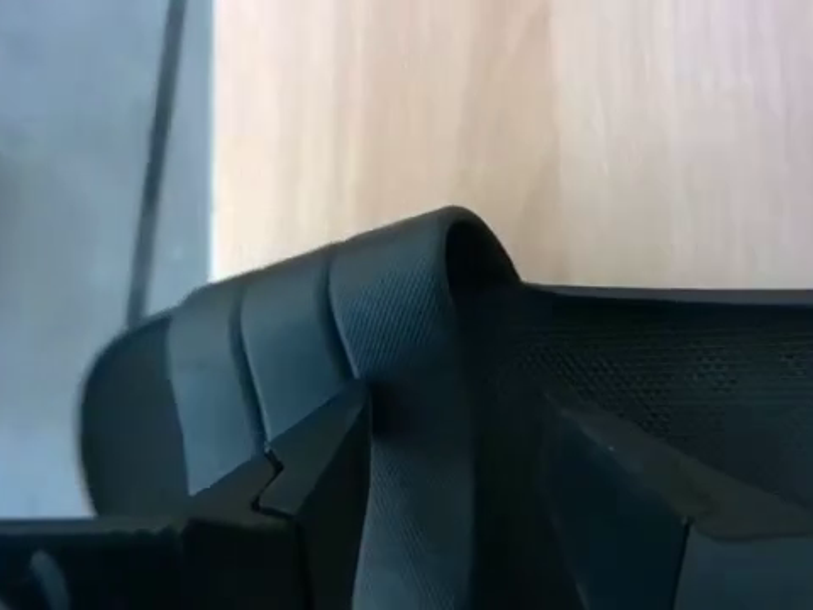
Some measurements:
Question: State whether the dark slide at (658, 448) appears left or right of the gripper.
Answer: Right.

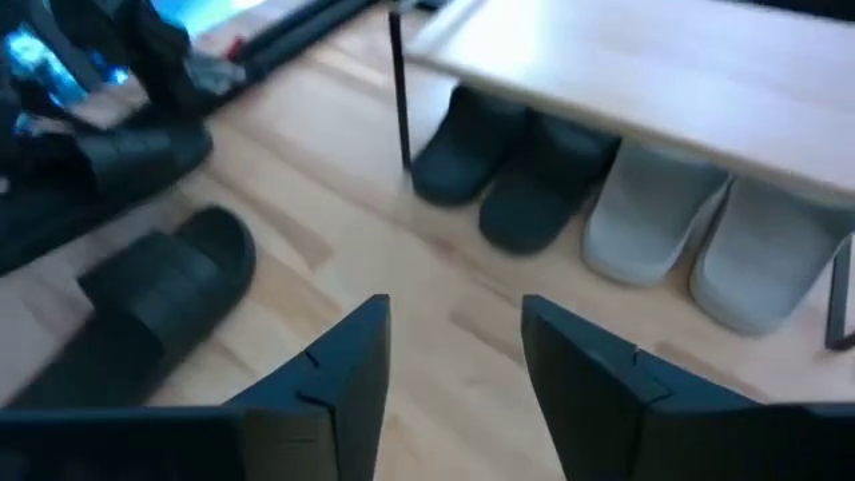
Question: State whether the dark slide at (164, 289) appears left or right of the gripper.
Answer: Left.

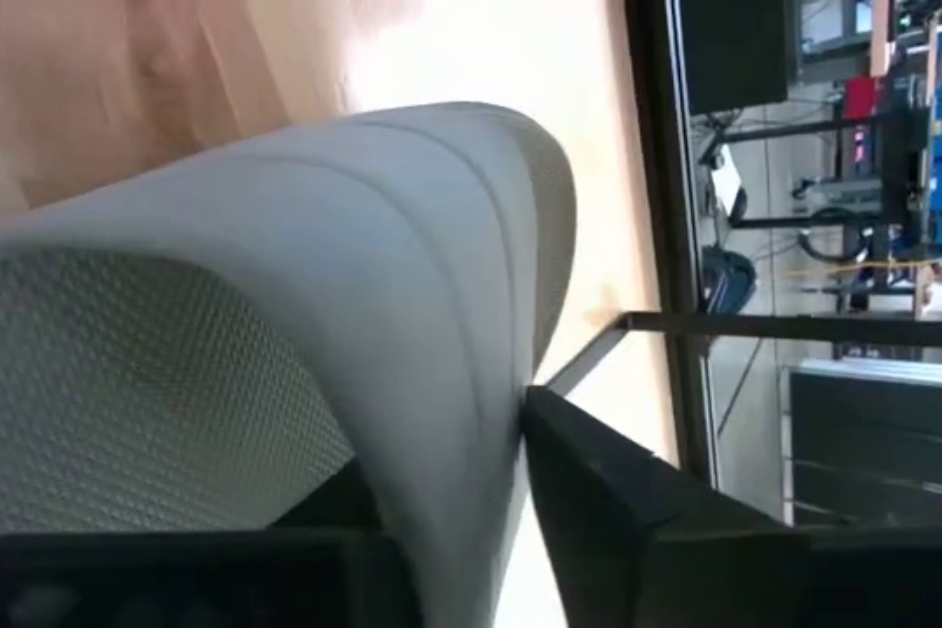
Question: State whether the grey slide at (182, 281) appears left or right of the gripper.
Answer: Left.

